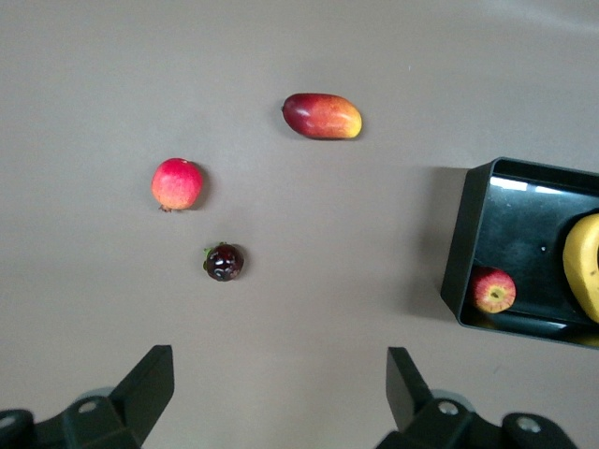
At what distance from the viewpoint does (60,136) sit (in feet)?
1.970

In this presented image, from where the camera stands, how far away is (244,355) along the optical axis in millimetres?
636

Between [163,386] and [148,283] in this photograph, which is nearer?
[163,386]

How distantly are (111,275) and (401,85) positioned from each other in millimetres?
579

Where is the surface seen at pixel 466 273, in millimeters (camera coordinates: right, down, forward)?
(231, 64, 510)

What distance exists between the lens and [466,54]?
563 millimetres

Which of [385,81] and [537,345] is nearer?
[385,81]

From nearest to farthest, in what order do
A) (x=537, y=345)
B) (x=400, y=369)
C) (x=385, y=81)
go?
(x=400, y=369) → (x=385, y=81) → (x=537, y=345)

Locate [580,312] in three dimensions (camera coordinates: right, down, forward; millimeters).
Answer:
(468, 142, 604)

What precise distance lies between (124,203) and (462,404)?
0.620m

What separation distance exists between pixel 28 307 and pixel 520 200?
0.865 m

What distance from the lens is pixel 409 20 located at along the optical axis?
0.560 metres

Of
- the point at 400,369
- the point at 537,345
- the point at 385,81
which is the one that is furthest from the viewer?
the point at 537,345

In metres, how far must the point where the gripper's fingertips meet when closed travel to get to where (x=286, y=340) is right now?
0.484

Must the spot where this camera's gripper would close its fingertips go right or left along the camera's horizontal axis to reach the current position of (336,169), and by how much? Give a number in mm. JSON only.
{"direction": "right", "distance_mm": 66}

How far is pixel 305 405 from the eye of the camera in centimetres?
64.3

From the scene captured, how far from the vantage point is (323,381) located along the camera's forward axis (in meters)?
0.636

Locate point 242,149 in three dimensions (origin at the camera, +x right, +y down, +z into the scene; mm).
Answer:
(-97, -130, 593)

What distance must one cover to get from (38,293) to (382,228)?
610 mm

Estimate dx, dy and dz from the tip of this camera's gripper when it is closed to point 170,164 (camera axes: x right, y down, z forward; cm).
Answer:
(-18.7, -15.9, 37.8)

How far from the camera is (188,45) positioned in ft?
1.889

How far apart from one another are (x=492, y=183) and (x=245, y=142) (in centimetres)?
40.7

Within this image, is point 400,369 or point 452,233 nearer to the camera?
point 400,369

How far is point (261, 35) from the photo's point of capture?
57.0cm

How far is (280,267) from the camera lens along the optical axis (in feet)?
2.014

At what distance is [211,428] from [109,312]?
0.919 feet

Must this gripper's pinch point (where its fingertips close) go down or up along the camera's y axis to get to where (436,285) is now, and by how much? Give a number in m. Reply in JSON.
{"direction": "down", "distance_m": 0.034}
